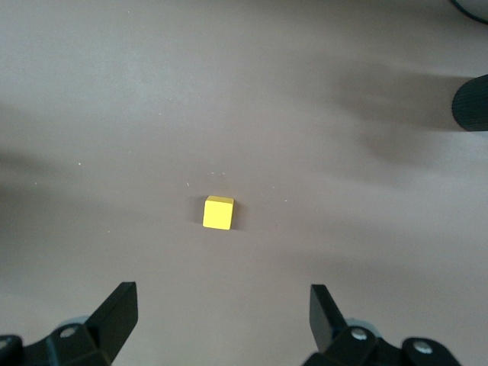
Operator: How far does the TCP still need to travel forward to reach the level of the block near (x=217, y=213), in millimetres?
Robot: The approach depth from the fingertips to the block near (x=217, y=213) is about 371 millimetres.
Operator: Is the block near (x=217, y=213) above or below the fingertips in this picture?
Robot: The block near (x=217, y=213) appears above the fingertips in the picture.
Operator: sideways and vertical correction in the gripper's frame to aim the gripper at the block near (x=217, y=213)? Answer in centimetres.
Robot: The sideways and vertical offset from the gripper's axis to the block near (x=217, y=213) is 3.7 centimetres left and 3.6 centimetres down.
